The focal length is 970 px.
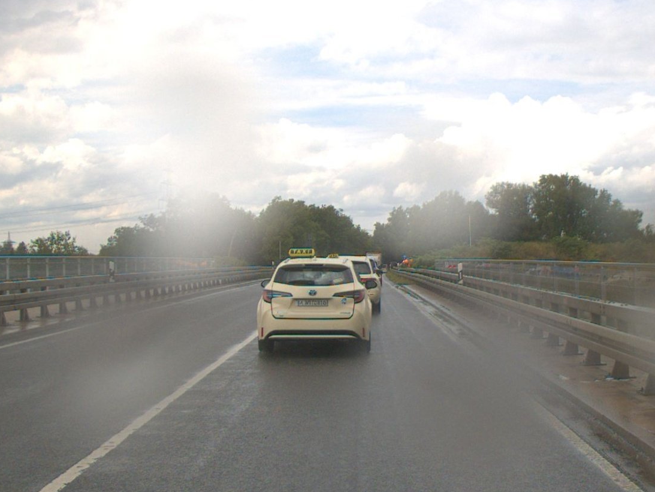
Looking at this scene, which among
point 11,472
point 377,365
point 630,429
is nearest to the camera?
point 11,472

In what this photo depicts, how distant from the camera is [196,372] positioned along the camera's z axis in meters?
12.4

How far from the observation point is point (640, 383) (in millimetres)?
10537

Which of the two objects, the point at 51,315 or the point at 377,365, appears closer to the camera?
the point at 377,365

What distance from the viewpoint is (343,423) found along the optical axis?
874 cm

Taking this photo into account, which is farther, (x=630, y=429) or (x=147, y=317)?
(x=147, y=317)

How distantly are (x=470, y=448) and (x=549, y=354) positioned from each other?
263 inches

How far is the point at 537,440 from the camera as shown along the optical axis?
7.75 metres

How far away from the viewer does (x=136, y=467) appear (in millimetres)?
7093

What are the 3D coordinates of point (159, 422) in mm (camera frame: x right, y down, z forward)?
(-1510, 1512, 8801)

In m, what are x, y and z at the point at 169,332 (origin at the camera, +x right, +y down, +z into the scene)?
(-3.06, 1.61, 19.05)

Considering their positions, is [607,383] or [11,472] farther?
[607,383]

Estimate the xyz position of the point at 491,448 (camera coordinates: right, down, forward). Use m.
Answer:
(1.30, 1.53, 7.63)

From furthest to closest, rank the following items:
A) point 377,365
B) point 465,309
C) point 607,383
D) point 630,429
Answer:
point 465,309 > point 377,365 > point 607,383 > point 630,429

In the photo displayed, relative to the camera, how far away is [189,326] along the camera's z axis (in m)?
20.8

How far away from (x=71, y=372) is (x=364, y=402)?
4.56m

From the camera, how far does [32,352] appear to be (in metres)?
15.2

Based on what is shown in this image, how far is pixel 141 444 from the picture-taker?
7.83 m

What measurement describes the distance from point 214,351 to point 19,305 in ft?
21.2

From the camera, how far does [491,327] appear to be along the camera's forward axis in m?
19.1

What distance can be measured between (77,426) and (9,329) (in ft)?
35.5

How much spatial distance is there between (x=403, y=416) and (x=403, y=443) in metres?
1.04

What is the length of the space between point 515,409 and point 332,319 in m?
5.12
